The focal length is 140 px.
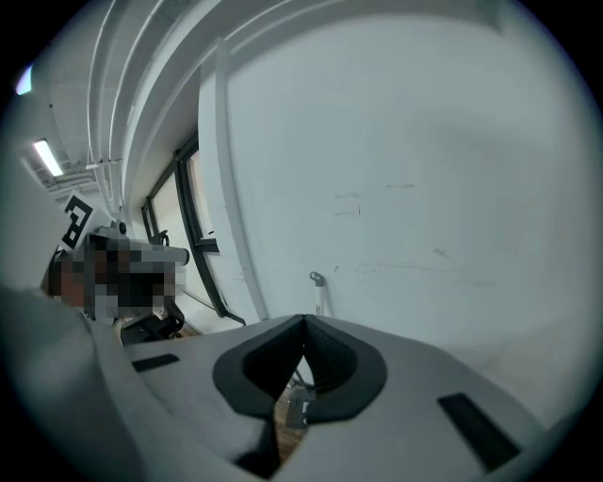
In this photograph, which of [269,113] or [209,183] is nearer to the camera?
[269,113]

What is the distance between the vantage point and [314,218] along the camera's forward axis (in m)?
0.34

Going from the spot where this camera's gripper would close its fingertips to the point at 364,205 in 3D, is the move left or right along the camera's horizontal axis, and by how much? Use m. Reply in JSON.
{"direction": "right", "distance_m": 0.133}

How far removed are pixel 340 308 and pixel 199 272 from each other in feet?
4.55

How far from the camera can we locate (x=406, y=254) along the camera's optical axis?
267 mm

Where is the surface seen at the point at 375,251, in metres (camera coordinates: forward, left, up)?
(0.297, -0.159, -0.017)

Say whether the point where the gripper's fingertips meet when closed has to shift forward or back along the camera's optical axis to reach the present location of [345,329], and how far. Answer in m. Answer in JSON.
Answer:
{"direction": "back", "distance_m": 0.024}

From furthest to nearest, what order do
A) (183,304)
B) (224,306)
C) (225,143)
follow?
(183,304) → (224,306) → (225,143)

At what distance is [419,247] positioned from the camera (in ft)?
0.82

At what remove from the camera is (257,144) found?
33.5cm

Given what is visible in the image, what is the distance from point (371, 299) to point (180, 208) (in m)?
1.53

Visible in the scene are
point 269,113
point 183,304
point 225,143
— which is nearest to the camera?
point 269,113

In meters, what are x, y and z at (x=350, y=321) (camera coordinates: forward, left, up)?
(0.379, -0.136, -0.228)

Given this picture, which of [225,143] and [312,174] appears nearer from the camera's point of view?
[312,174]

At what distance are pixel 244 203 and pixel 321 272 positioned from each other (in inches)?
12.23

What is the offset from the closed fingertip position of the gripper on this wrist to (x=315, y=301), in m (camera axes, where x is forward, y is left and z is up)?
(0.305, -0.041, -0.120)

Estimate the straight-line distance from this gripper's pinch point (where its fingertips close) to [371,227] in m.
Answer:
0.25

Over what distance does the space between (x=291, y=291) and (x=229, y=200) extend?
34.5cm

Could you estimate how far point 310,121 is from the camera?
0.867 ft

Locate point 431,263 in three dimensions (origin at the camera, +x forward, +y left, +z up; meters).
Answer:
(0.246, -0.275, -0.040)

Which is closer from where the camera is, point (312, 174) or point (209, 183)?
point (312, 174)

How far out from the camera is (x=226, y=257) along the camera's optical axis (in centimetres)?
46.5

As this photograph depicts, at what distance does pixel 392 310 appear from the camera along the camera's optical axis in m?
0.31

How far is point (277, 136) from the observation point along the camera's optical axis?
0.31 metres

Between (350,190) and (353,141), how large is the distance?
10.3cm

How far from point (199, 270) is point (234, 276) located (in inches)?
41.04

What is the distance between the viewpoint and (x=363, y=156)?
248 millimetres
